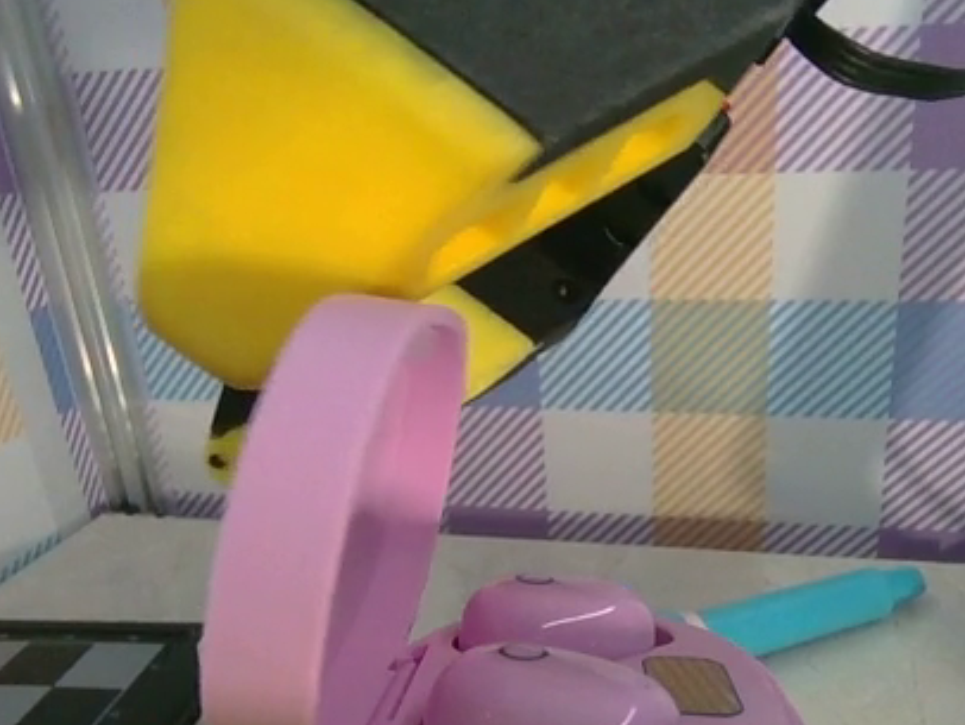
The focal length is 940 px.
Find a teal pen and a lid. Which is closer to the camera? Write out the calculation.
Teal pen: pixel (792, 616), depth ≈ 53.9 cm
Lid: pixel (338, 497), depth ≈ 5.9 cm
Compare the depths: 5.9 < 53.9
Closer to the camera: lid
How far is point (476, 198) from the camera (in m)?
0.080
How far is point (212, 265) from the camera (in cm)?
8.6
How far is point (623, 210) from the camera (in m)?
0.167
